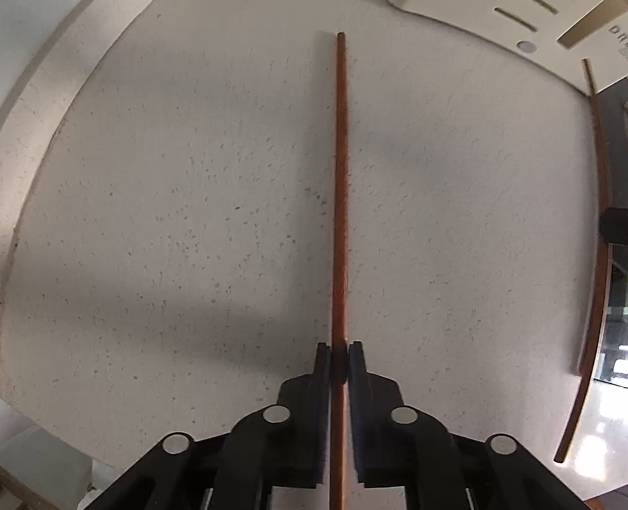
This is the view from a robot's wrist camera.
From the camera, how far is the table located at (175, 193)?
5.3in
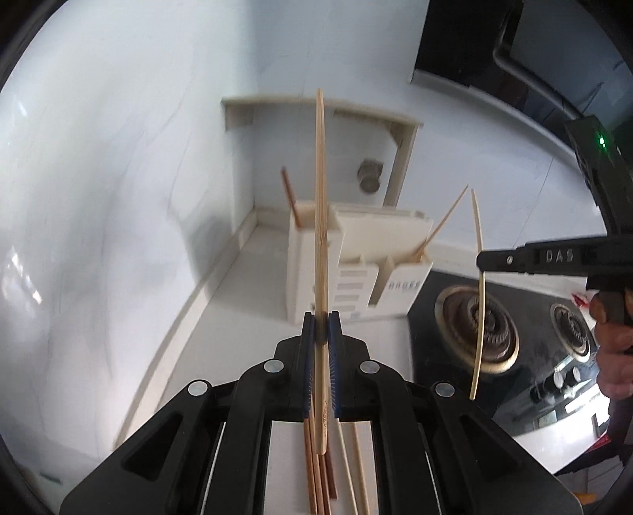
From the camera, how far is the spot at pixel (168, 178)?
9.1in
